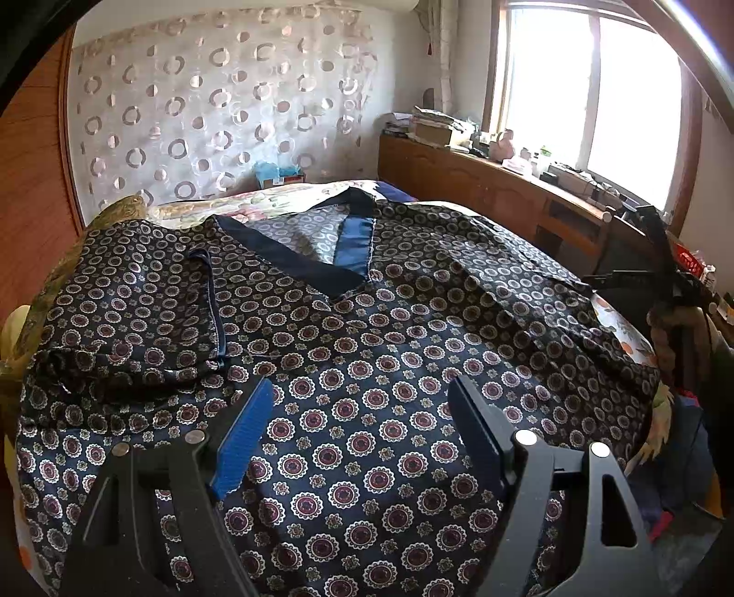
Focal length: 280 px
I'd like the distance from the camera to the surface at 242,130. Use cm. 154.9 centimeters or so.
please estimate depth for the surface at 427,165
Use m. 1.722 meters.
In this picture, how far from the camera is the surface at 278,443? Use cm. 13.9 centimeters from the camera.
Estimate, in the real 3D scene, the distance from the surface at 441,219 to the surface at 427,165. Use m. Best guess: 1.629 meters.
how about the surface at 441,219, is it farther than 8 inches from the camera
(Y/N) Y.
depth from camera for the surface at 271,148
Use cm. Roughly 173.2 centimeters from the viewpoint.
